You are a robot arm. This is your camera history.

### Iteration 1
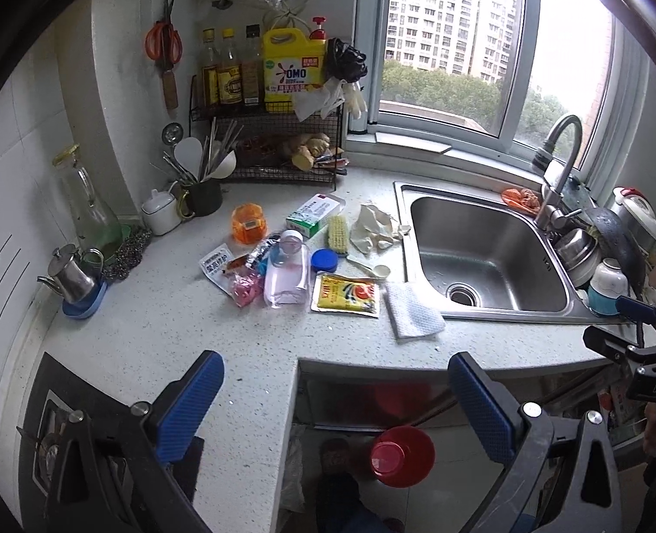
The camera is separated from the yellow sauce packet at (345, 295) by 15 in.
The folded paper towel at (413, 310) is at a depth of 14 in.
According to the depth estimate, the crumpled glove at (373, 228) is 17 in from the camera.

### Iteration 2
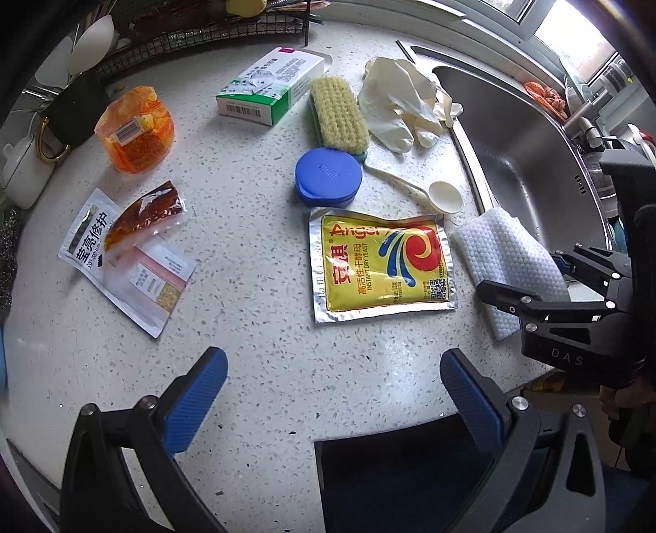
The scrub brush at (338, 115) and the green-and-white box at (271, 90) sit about 2 in from each other.
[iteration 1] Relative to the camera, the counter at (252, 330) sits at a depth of 13 in.

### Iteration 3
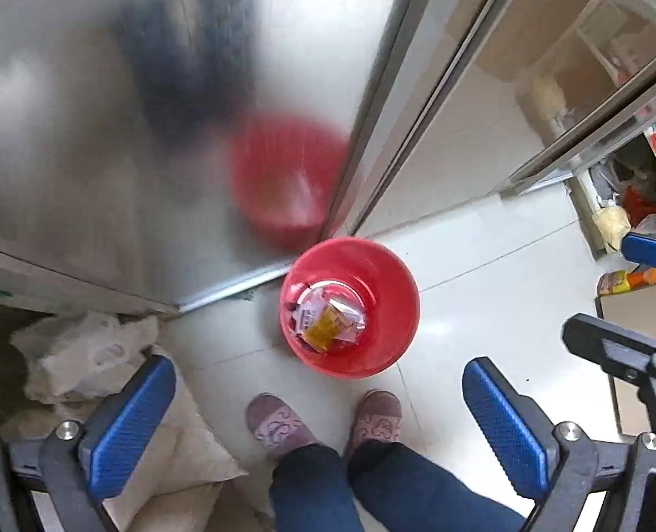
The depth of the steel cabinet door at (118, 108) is 4 in.
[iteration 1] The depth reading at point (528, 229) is 21 in.

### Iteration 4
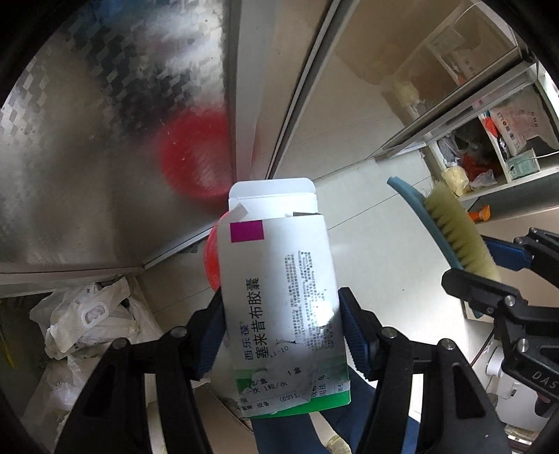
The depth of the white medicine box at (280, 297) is 3 in.
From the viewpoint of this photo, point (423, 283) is 26 in away.
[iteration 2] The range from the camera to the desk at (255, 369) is 5 in.
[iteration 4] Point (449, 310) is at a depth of 27 in.
